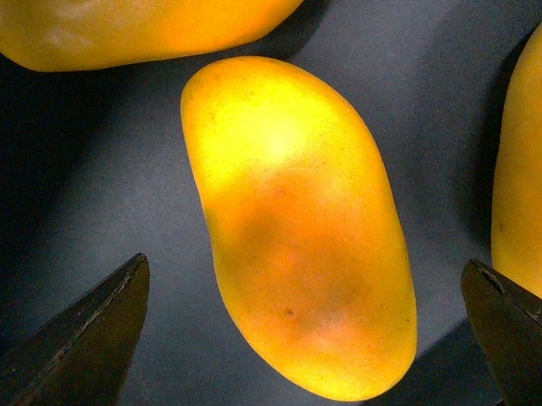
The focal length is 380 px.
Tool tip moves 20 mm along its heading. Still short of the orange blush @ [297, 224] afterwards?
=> No
